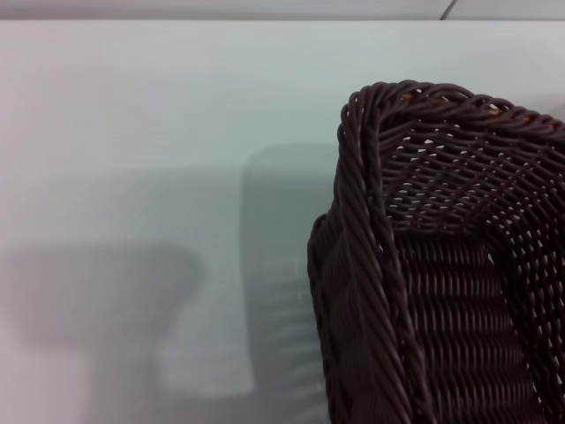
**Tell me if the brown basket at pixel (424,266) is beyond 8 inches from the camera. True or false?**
true

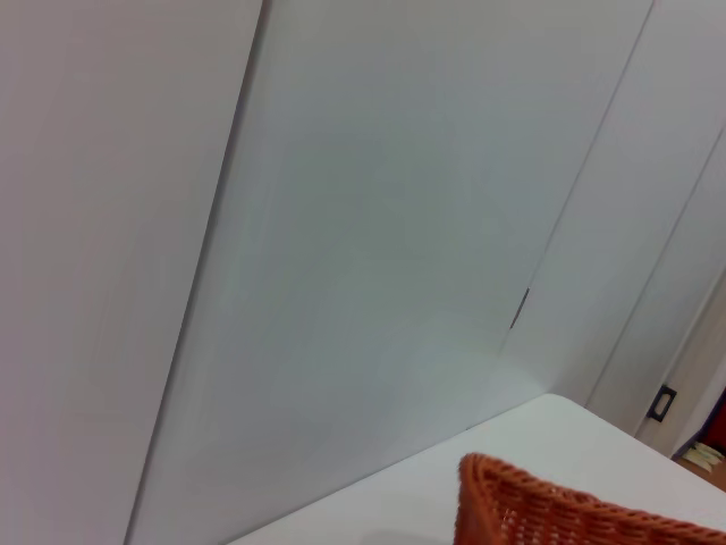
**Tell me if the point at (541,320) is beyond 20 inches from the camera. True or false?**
true

